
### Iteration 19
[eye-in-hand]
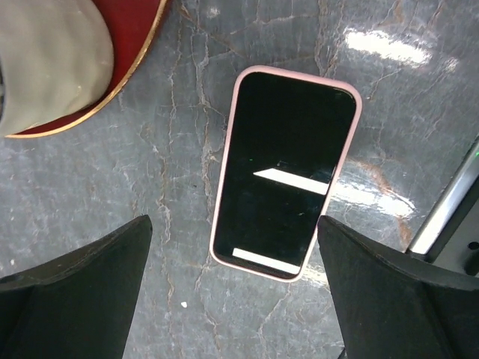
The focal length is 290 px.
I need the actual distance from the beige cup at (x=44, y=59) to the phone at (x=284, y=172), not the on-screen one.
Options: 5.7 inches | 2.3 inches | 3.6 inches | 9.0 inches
5.7 inches
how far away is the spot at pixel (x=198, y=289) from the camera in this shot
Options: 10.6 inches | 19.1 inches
10.6 inches
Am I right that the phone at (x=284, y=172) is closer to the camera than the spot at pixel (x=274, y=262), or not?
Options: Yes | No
Yes

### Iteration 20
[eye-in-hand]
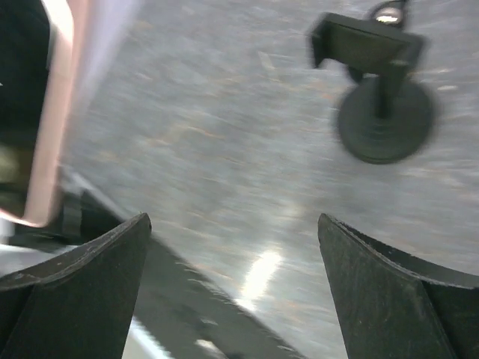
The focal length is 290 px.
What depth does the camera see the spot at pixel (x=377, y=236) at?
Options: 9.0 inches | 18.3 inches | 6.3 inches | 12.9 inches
12.9 inches
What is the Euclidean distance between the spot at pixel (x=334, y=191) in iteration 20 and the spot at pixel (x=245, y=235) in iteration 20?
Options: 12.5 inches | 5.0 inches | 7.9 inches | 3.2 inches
5.0 inches

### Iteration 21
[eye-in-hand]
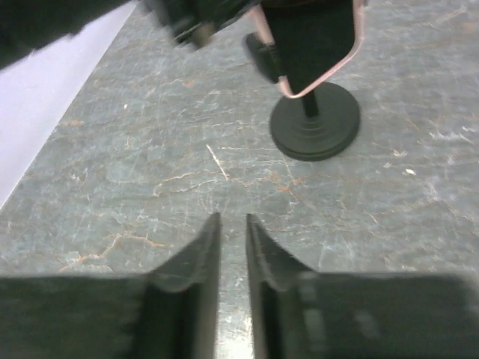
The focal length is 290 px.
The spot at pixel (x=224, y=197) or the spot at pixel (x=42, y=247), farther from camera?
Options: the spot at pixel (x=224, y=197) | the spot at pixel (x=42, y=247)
the spot at pixel (x=42, y=247)

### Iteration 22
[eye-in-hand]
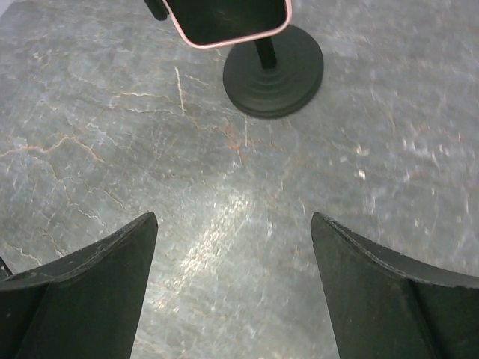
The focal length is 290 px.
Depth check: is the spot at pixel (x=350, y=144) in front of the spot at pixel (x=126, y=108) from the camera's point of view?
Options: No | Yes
Yes

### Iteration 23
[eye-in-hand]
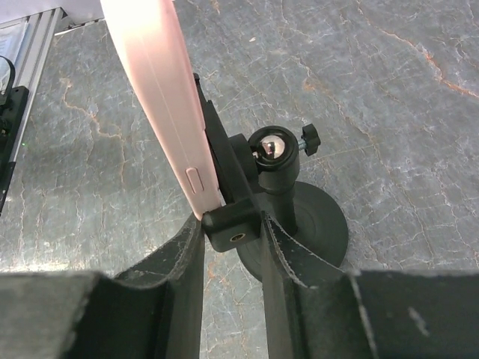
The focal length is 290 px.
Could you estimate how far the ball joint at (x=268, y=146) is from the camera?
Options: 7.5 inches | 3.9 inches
7.5 inches
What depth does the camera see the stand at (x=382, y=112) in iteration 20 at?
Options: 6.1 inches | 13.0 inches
13.0 inches
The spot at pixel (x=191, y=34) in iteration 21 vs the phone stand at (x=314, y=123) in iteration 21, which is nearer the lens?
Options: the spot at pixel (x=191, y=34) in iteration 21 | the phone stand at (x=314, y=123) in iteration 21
the spot at pixel (x=191, y=34) in iteration 21
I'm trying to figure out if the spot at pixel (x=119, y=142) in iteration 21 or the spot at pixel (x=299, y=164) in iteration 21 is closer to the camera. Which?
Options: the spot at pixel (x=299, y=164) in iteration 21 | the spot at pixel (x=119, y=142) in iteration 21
the spot at pixel (x=299, y=164) in iteration 21
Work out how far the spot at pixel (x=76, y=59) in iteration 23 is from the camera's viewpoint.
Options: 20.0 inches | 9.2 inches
20.0 inches
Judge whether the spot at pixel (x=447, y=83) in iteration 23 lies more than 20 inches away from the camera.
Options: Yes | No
No
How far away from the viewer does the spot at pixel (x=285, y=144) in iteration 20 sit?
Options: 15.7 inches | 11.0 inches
15.7 inches
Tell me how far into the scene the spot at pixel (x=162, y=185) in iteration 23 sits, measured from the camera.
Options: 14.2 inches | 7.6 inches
14.2 inches
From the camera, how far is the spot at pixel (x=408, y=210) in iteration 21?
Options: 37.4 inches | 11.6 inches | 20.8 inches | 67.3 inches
11.6 inches
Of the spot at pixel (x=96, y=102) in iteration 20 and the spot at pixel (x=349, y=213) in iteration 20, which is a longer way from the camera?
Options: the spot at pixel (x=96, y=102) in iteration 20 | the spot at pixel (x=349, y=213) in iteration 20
the spot at pixel (x=96, y=102) in iteration 20
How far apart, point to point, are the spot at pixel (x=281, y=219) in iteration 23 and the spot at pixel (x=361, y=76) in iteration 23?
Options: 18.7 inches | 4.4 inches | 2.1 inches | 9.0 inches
9.0 inches
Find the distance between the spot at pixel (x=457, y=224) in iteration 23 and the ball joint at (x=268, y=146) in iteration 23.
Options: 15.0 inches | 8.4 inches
8.4 inches
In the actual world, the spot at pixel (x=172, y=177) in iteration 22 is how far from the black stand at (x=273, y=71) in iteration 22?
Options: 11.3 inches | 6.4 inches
6.4 inches
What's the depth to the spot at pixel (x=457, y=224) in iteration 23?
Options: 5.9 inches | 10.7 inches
10.7 inches
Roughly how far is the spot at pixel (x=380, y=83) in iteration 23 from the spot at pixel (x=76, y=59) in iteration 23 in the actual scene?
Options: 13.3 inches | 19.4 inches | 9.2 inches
19.4 inches
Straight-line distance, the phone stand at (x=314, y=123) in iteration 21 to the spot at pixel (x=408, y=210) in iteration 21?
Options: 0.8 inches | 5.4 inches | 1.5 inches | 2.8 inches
5.4 inches
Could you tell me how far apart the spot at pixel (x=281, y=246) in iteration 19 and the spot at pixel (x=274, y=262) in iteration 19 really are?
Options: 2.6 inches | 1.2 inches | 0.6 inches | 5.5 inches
0.6 inches
